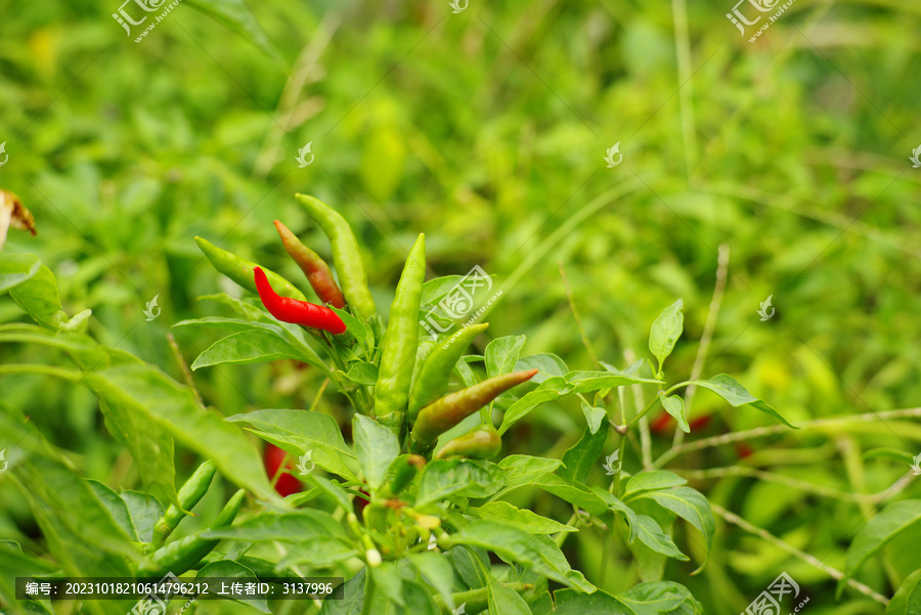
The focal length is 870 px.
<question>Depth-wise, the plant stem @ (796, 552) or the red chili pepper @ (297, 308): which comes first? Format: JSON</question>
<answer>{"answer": "red chili pepper"}</answer>
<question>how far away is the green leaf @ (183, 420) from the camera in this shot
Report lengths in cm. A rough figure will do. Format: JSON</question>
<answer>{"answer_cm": 17}</answer>
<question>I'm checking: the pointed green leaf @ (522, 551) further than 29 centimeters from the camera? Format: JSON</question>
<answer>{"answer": false}</answer>
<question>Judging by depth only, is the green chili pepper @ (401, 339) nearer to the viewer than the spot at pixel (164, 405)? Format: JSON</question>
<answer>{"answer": false}</answer>
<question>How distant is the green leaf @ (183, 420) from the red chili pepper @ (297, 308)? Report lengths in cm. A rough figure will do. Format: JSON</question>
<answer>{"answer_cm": 6}</answer>
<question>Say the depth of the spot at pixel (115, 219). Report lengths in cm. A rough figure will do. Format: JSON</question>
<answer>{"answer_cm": 39}</answer>
